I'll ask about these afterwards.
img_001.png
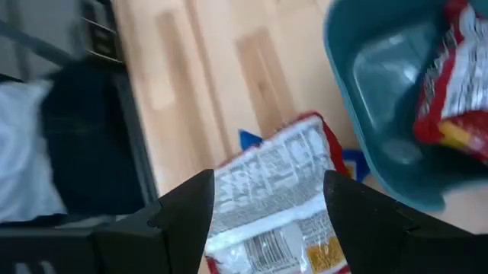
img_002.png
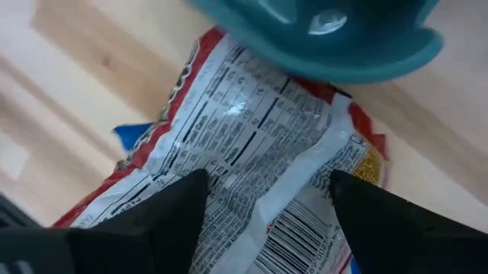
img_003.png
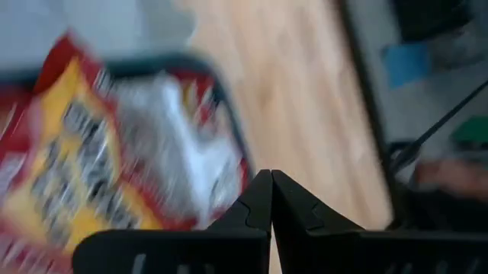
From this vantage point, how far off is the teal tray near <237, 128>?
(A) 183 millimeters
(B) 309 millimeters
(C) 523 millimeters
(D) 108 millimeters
(B)

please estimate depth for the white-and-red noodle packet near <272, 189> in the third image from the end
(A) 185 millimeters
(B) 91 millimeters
(A)

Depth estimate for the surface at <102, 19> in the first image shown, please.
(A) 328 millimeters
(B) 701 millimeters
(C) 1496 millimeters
(A)

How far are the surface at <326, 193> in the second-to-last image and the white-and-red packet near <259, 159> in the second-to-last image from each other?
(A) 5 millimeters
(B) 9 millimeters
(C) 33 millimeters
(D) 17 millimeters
(C)

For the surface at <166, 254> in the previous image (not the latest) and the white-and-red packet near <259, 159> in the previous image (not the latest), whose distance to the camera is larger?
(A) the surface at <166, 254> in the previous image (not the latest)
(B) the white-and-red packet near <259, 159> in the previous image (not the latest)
(B)

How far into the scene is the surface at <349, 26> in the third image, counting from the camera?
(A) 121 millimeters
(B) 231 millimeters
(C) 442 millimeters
(C)

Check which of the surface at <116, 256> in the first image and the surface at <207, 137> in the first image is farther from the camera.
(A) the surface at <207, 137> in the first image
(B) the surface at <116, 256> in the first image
(A)

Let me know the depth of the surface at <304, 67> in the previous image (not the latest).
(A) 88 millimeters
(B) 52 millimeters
(A)

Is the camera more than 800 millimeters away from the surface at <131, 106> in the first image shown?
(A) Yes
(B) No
(B)

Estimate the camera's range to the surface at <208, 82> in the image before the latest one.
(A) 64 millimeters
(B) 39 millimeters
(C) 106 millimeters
(C)

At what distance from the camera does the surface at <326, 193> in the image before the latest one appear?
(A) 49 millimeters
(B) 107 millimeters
(B)

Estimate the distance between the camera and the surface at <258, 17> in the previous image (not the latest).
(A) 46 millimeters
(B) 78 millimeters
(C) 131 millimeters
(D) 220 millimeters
(C)

